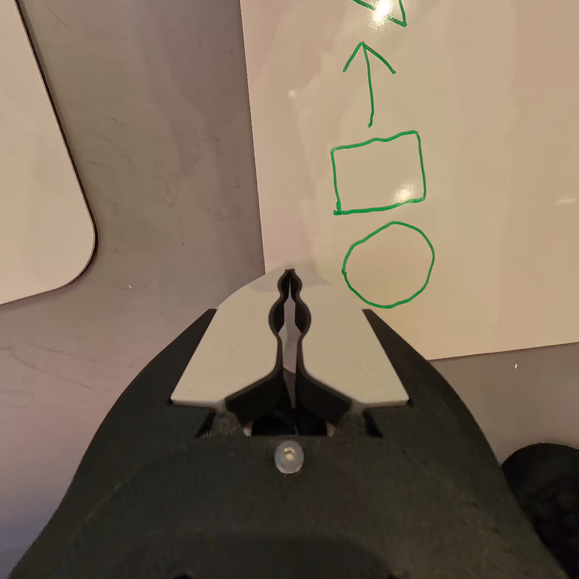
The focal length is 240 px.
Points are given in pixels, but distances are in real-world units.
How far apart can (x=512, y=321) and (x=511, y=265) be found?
0.123 ft

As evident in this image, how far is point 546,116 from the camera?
16.0 centimetres

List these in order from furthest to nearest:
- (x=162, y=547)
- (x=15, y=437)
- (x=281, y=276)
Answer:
(x=15, y=437)
(x=281, y=276)
(x=162, y=547)

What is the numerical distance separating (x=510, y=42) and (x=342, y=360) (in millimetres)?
235

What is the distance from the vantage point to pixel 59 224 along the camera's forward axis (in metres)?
0.132

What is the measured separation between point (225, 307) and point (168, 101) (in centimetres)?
13.0

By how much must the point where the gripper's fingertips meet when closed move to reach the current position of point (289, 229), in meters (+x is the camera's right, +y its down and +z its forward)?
(0.000, -0.026, 0.004)

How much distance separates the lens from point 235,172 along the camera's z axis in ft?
0.470

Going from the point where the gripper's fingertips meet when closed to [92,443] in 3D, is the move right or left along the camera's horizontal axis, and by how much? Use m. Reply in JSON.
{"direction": "left", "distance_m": 0.045}

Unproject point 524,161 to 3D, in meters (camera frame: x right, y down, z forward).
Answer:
(0.155, -0.084, 0.160)

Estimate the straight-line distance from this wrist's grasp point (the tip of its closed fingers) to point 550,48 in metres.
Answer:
0.226

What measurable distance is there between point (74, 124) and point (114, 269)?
8.2cm

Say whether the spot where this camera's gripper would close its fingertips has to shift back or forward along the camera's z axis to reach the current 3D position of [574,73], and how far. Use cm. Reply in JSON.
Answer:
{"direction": "forward", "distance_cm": 1.8}

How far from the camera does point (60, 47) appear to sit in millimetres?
132

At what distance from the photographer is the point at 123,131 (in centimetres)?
13.7

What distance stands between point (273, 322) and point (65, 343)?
0.129 metres

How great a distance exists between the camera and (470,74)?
0.506 feet

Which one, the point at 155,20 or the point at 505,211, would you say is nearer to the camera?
the point at 155,20

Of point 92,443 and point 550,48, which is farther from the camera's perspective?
point 550,48

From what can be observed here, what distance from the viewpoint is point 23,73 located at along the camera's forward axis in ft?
0.420

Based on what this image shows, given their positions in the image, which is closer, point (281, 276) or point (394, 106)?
point (281, 276)

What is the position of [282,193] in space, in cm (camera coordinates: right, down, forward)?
(-0.4, -5.8, 14.6)

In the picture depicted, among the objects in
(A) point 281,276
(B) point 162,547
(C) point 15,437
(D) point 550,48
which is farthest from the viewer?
(D) point 550,48

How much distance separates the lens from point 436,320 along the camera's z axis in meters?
0.157

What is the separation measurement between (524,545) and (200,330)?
0.088 metres

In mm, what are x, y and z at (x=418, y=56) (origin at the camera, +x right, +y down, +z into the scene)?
(80, -145, 151)

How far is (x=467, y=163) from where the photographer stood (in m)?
0.156
